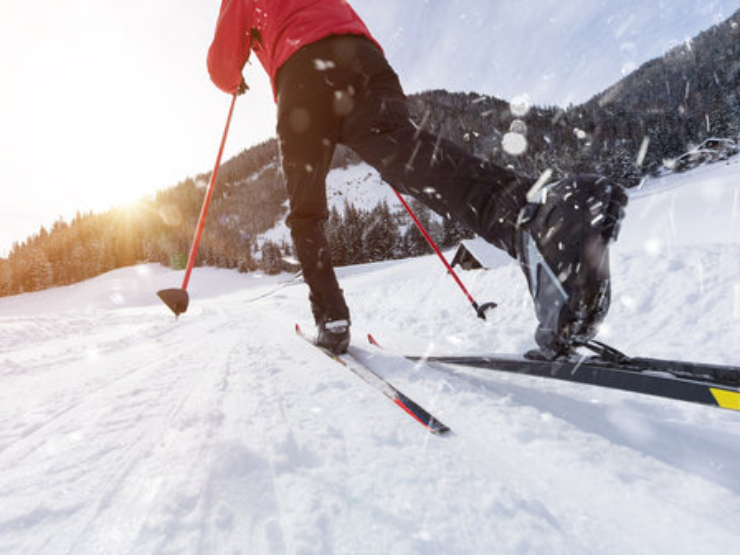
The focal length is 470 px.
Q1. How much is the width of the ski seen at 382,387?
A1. 4 centimeters

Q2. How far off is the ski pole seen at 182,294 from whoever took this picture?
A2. 224 centimeters

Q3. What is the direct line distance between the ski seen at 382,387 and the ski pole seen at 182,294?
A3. 108 centimeters

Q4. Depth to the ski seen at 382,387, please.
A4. 176 centimeters

